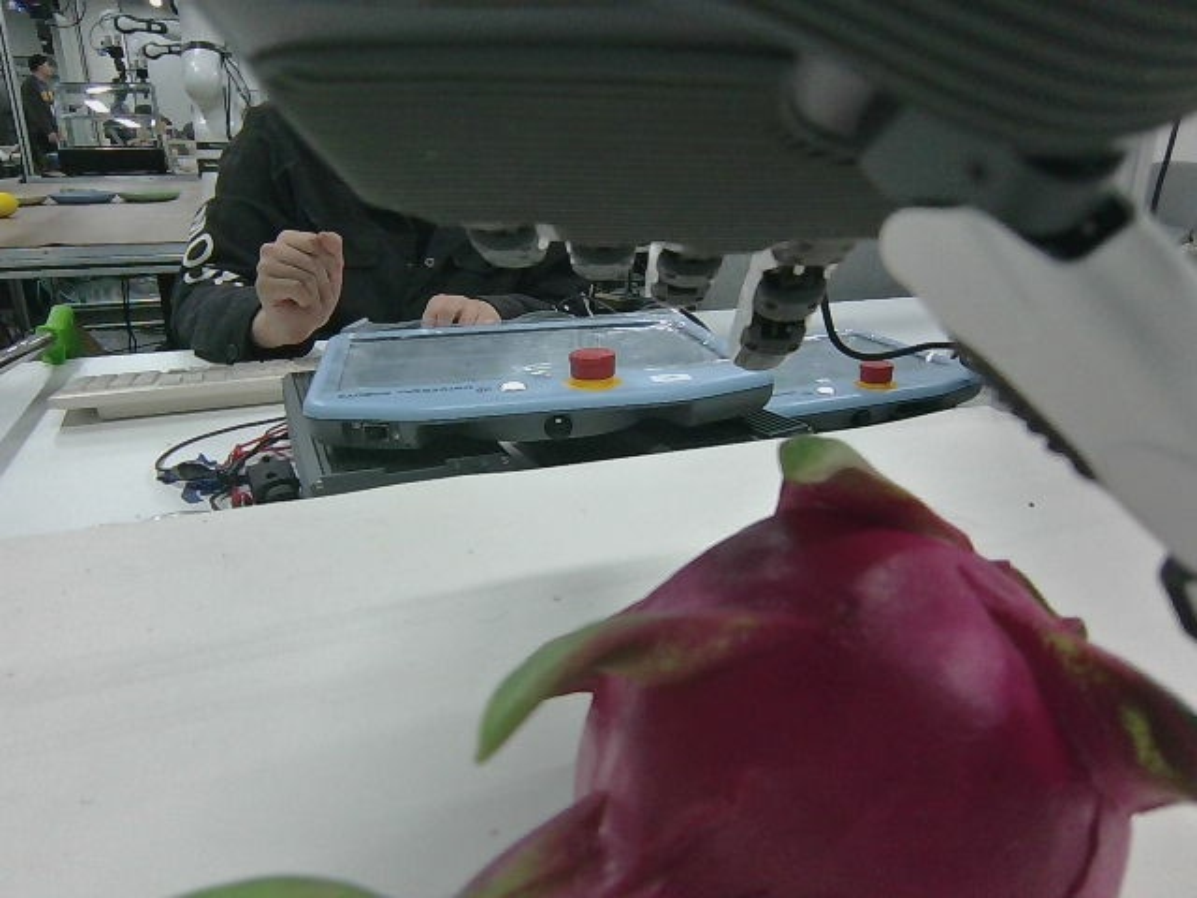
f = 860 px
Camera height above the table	176 mm
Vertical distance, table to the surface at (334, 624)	0 mm
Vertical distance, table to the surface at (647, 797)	85 mm
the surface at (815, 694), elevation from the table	97 mm
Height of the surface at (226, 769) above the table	0 mm
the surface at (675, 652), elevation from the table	101 mm
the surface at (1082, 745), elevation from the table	94 mm
